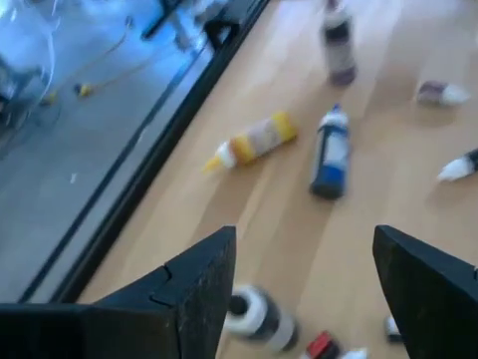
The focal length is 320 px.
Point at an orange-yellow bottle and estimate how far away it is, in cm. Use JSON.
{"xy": [275, 131], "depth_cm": 37.6}
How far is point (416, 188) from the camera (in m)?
0.313
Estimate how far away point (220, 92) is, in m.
0.499
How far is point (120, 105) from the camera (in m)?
2.380
